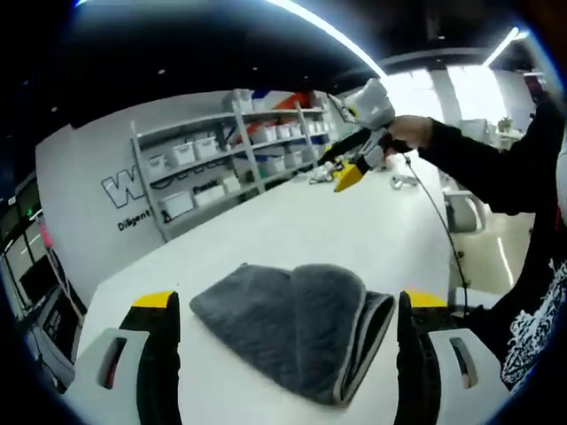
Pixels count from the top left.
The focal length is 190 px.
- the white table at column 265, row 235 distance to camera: 0.64 meters
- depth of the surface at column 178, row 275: 0.52 meters
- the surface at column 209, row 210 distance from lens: 2.80 meters
